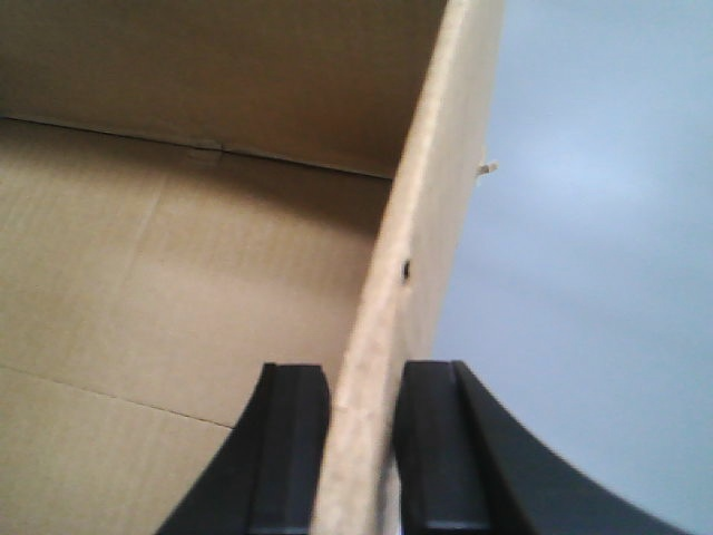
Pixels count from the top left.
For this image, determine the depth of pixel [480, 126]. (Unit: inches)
8.9 inches

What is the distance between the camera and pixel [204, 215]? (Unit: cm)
33.6 centimeters

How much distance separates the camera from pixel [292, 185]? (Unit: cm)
33.7 centimeters

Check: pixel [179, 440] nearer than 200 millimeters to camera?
no

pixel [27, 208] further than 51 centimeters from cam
no

